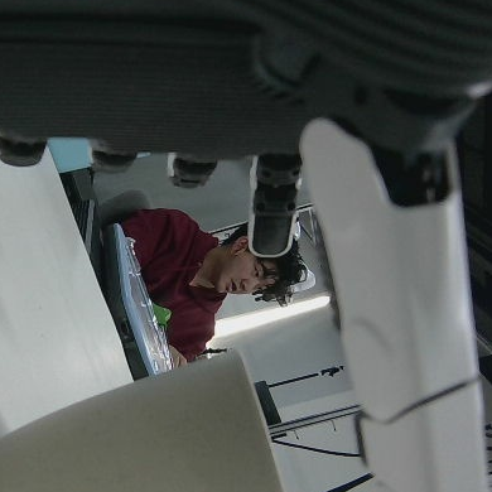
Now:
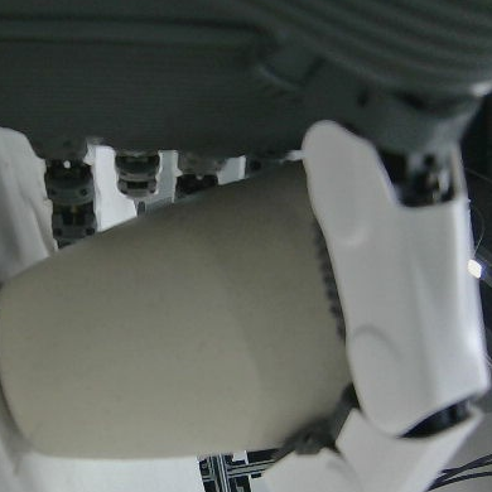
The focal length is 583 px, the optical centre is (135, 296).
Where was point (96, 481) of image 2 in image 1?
out of view
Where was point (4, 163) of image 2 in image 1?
out of view
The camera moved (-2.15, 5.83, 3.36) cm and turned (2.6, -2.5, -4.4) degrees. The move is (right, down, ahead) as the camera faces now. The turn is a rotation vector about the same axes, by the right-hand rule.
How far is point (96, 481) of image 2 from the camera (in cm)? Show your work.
Match in image 1: out of view, so can't triangulate
Depth by eye ≈ 23.0 cm
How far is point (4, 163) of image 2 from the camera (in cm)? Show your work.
Match in image 1: out of view, so can't triangulate
Depth by eye ≈ 19.4 cm
